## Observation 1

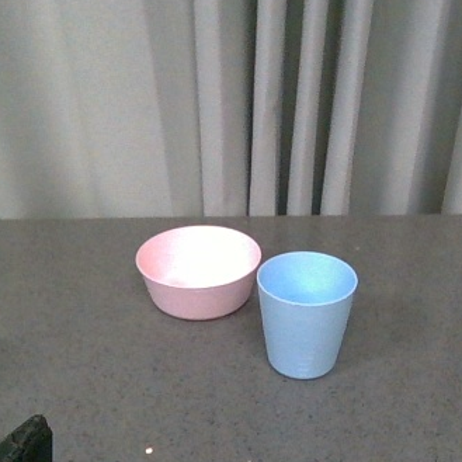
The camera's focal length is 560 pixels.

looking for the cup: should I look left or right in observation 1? Right.
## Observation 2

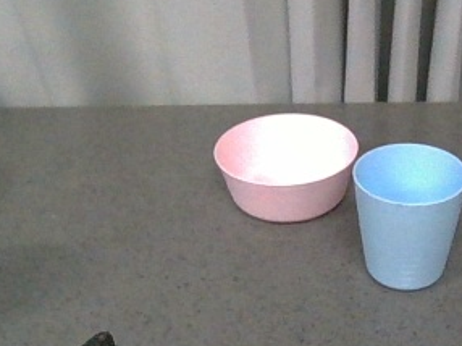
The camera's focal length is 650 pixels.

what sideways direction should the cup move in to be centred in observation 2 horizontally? Left.
